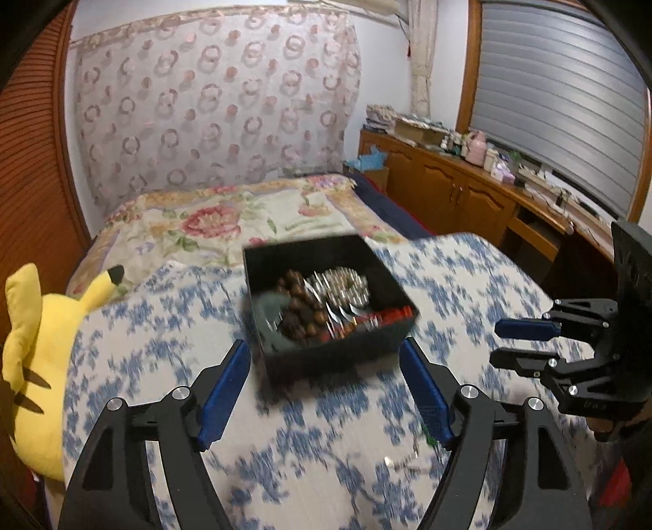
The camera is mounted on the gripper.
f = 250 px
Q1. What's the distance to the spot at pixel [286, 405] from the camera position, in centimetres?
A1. About 18.2 centimetres.

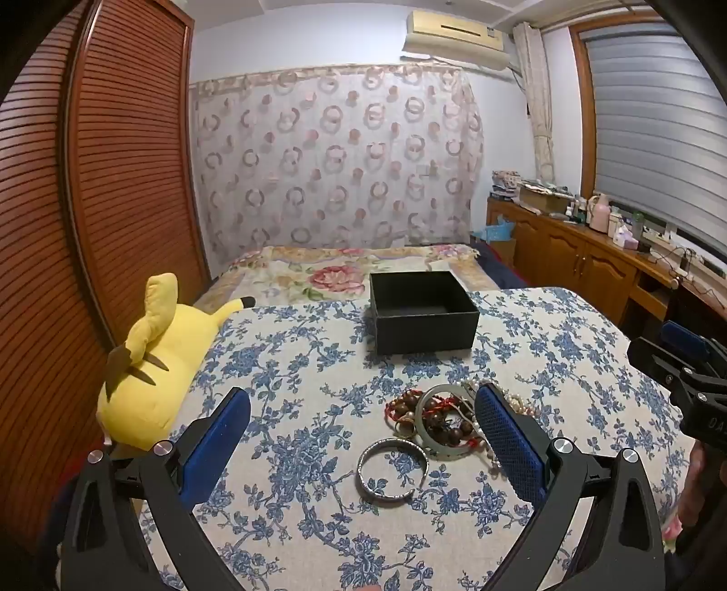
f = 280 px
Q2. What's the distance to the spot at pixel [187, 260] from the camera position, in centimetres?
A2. About 106.0 centimetres.

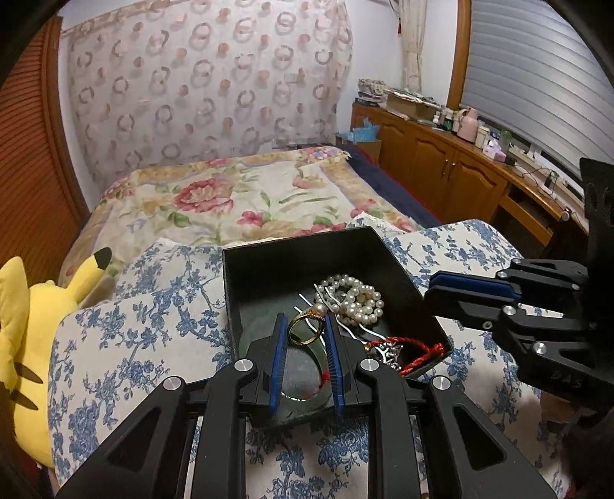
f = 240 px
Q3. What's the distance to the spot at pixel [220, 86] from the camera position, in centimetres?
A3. About 131.7 centimetres.

